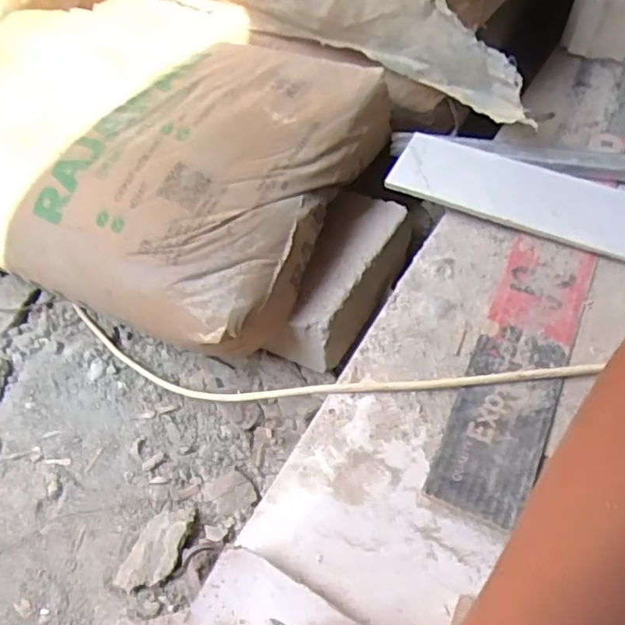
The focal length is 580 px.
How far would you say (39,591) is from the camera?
49.3 centimetres

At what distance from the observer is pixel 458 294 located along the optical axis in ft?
1.723

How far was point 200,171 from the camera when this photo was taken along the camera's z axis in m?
0.534

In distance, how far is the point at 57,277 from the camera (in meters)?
0.563

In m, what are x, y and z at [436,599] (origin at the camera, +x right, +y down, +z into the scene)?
(0.078, 0.182, 0.376)

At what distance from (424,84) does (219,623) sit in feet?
1.823

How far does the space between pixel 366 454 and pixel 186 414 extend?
0.759 feet

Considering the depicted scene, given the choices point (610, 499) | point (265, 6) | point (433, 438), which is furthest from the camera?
point (265, 6)

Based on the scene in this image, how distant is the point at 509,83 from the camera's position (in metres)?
0.564

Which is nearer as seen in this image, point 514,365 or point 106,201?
point 514,365

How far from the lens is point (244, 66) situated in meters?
0.623

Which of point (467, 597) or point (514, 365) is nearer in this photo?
point (467, 597)

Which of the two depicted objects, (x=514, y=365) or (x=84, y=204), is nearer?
(x=514, y=365)

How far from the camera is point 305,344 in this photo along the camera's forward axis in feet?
1.896

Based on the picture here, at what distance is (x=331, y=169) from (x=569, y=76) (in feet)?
1.167

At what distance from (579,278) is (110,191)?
43.2 cm

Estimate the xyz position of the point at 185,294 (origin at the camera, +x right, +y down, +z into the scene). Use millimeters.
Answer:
(-111, -16, 500)

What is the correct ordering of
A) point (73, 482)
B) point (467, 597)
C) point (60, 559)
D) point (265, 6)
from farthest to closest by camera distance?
1. point (265, 6)
2. point (73, 482)
3. point (60, 559)
4. point (467, 597)

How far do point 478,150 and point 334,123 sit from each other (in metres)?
0.157

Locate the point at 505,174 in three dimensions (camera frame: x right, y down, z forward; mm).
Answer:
(191, -138, 594)

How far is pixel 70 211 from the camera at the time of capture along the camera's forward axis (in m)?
0.536

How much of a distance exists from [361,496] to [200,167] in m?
0.323

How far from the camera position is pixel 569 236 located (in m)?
0.548
